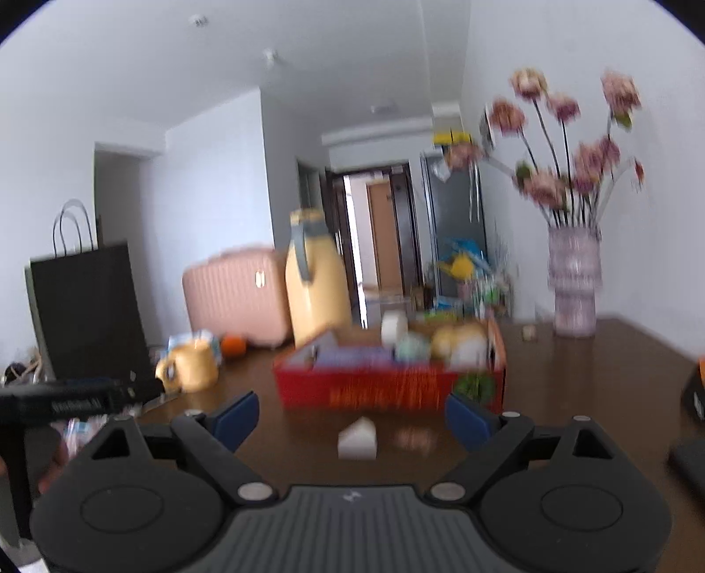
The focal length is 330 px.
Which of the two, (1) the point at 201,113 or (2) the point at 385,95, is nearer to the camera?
(1) the point at 201,113

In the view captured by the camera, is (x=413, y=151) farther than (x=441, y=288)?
Yes

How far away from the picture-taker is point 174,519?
1.70 inches

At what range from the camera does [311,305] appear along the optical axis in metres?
0.70

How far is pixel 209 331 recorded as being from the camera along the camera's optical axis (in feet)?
2.69

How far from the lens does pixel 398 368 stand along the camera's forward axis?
0.41 metres

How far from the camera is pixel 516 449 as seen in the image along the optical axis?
72 millimetres

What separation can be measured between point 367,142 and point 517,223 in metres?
3.49

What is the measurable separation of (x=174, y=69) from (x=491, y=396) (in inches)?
122.56

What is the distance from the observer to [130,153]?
2.66m

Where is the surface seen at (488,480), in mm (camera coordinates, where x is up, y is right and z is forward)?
(-35, 29, 61)

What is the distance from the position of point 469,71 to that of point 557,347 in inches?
104.92

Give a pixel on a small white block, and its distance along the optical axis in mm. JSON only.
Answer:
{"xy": [358, 440], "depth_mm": 349}

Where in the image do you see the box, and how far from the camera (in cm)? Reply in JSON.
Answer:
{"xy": [387, 390], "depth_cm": 42.0}

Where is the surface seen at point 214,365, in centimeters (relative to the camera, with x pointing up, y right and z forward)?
(-9.5, -28.5, 62.5)

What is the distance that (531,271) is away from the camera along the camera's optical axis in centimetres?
159.4

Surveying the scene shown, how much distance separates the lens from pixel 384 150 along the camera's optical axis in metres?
4.45

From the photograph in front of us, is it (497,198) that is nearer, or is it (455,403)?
(455,403)

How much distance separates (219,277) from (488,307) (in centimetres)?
186.0
